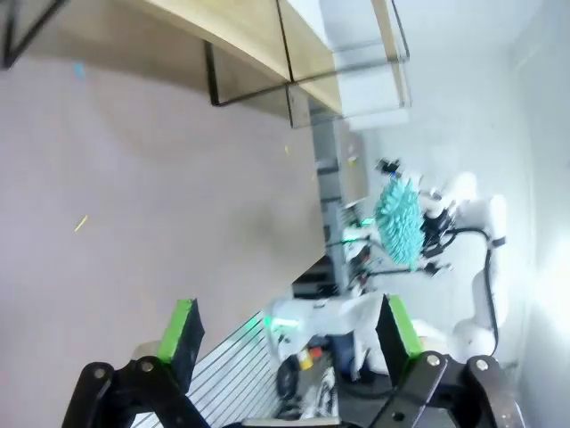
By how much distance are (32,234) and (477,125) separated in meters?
3.380

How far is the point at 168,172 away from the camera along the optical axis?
45.7 cm

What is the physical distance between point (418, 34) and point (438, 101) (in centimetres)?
69.4

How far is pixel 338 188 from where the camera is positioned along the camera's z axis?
6.763 ft

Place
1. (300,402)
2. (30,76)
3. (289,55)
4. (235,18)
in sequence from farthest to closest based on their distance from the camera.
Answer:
(300,402), (289,55), (235,18), (30,76)

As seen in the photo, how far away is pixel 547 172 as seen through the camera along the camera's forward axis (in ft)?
7.313

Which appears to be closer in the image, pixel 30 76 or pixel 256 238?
pixel 30 76

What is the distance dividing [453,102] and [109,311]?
10.769 ft

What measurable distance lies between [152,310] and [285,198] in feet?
1.701

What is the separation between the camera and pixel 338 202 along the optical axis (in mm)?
2074

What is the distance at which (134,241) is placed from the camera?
384mm

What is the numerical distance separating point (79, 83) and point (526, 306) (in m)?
3.935

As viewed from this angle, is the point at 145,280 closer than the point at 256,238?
Yes

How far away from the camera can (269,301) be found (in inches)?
28.04

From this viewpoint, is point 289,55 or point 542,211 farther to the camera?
point 542,211

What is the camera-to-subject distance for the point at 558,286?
7.058 ft

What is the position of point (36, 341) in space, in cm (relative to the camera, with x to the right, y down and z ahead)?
(-24.7, 12.2, 23.6)

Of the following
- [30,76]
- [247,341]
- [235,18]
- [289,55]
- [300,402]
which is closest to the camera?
[30,76]

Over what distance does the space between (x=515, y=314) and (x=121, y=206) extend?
3.815 metres

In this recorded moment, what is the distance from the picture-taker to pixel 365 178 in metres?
2.921

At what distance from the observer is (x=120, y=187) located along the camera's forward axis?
370mm

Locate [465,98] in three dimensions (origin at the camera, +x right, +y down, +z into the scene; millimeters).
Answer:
(1769, -1177, 2681)

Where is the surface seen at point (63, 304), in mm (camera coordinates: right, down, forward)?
(-234, 90, 277)
